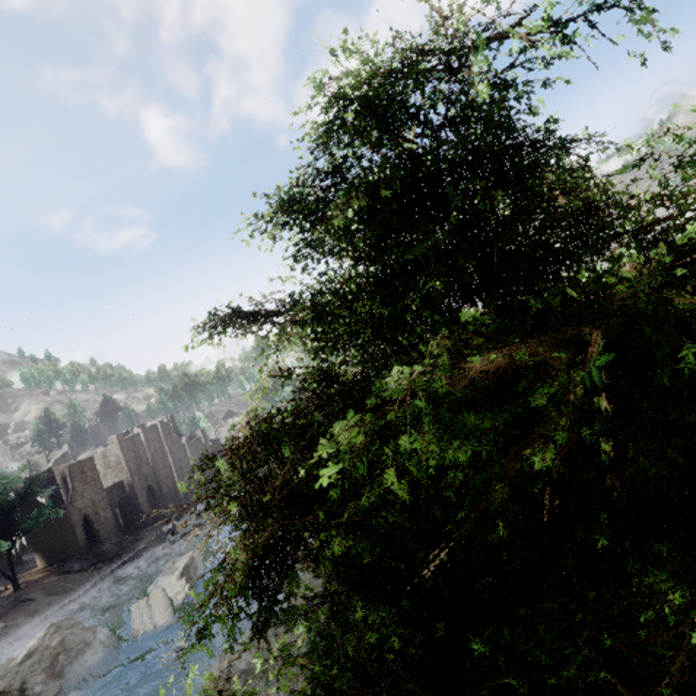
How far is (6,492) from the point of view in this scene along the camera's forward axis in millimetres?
43802

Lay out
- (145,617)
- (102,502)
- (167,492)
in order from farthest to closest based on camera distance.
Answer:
(167,492) → (102,502) → (145,617)

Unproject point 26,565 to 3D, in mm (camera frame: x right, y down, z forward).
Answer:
(-38145, 25838, 53750)

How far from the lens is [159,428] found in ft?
226

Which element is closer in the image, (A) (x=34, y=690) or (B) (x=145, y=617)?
(A) (x=34, y=690)

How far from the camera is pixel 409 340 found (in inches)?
260

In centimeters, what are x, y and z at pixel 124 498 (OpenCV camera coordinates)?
(-2907, 1959, 5941)

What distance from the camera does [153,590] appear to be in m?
36.4

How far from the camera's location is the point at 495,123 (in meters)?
4.48

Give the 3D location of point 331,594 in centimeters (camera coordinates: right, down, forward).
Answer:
(-25, 372, 686)

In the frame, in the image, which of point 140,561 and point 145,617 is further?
point 140,561

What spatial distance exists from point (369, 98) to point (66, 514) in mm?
58335

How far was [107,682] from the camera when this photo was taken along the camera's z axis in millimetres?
26174

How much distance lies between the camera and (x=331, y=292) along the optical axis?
673cm

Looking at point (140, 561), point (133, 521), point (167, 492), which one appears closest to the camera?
point (140, 561)

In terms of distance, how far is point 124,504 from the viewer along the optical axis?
2326 inches

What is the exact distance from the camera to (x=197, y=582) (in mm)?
36748

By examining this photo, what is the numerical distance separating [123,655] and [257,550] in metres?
33.2

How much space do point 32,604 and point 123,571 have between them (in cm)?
778

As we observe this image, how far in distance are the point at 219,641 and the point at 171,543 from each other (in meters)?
29.6

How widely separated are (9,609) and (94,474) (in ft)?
56.4

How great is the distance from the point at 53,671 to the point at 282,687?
30420 mm
